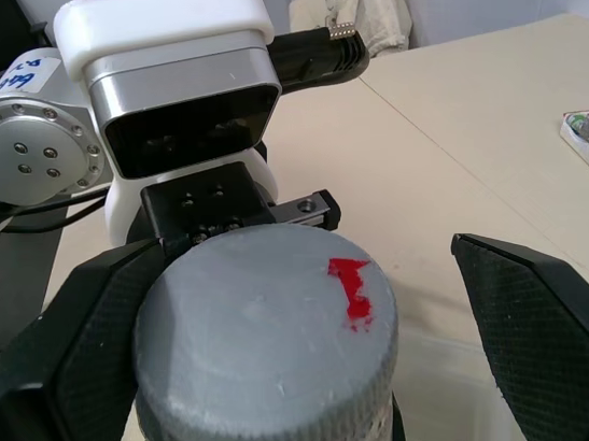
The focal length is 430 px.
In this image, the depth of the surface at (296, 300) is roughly 75 millimeters.
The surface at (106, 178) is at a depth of 203 millimeters.
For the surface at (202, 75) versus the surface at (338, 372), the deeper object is the surface at (202, 75).
